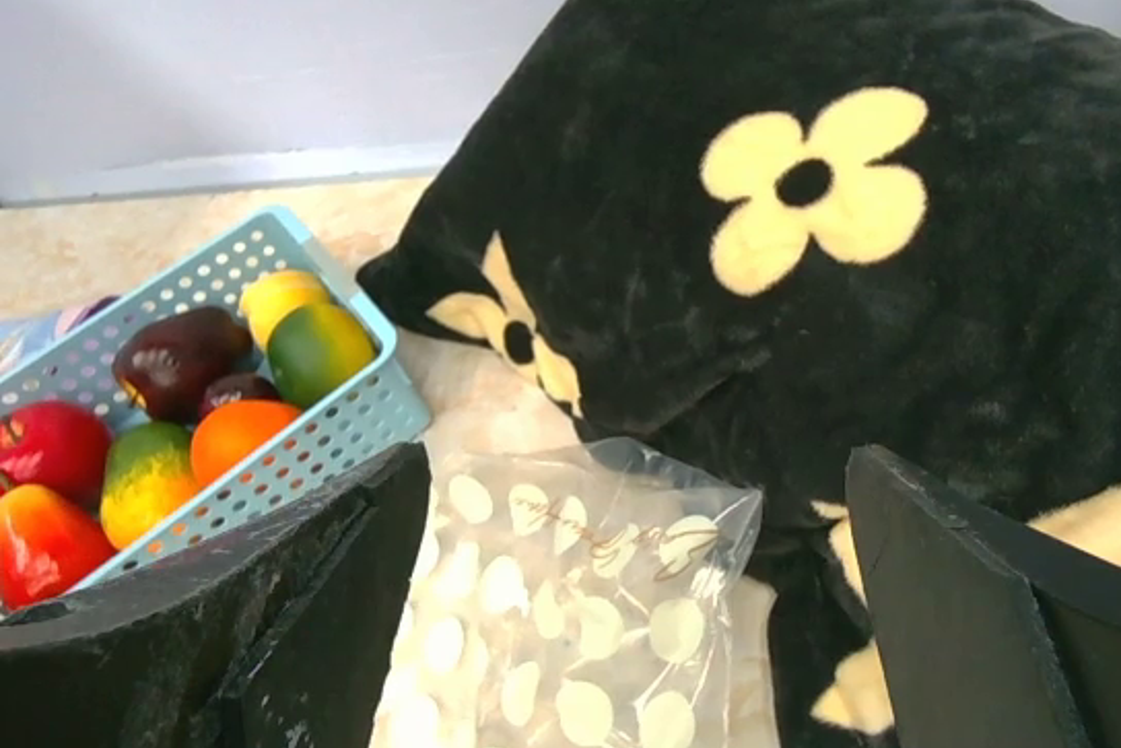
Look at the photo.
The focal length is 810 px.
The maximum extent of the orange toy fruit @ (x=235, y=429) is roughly 2.3 in.
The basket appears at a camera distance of 19.8 in.
